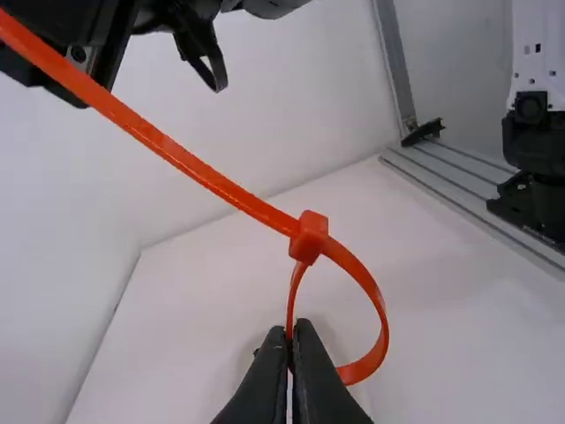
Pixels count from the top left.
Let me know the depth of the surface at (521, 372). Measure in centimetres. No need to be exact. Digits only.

33

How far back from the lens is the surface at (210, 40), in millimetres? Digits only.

212

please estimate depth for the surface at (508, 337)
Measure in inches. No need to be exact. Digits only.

14

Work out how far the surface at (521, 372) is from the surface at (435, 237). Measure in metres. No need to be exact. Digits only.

0.25

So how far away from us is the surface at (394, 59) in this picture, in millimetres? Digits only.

812

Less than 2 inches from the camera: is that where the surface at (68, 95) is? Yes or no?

No.

